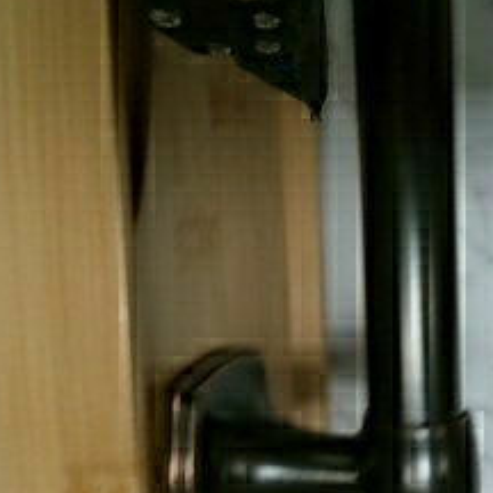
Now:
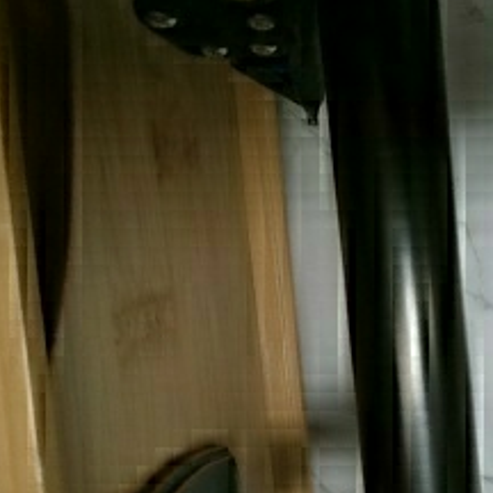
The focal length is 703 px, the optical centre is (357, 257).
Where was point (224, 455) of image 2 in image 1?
[255, 355]
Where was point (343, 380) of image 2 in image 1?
[359, 326]
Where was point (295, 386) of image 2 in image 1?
[317, 317]
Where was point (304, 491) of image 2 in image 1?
[322, 412]
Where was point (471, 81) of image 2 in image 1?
[487, 61]
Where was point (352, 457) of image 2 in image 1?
[366, 387]
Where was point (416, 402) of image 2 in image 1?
[412, 307]
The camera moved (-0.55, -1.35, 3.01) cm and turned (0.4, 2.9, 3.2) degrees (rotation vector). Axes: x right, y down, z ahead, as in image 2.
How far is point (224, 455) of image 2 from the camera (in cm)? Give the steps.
Same point in image 1: (255, 355)
Lens distortion: small
With the camera's turn undone = (255, 355) rotated by (-0.4, -2.9, -3.2) degrees = (224, 367)
Parallax in y = 367 - 455 = -88 px
Pixels from centre = 367 - 257 = 110 px
Depth = (focal length * move down - pixels from centre * move ahead) / parallax = (703 * (-1.35) - 110 * 3.01) / (-88) = (-949.05 - 331.1) / (-88) = -1280.15 / (-88) = 14.5 cm
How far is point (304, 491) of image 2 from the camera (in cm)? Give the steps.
Same point in image 1: (322, 412)
Lens distortion: small
With the camera's turn undone = (322, 412) rotated by (-0.4, -2.9, -3.2) degrees = (295, 420)
Parallax in y = 420 - 491 = -71 px
Pixels from centre = 420 - 257 = 163 px
Depth = (focal length * move down - pixels from centre * move ahead) / parallax = (703 * (-1.35) - 163 * 3.01) / (-71) = (-949.05 - 490.63) / (-71) = -1439.68 / (-71) = 20.3 cm
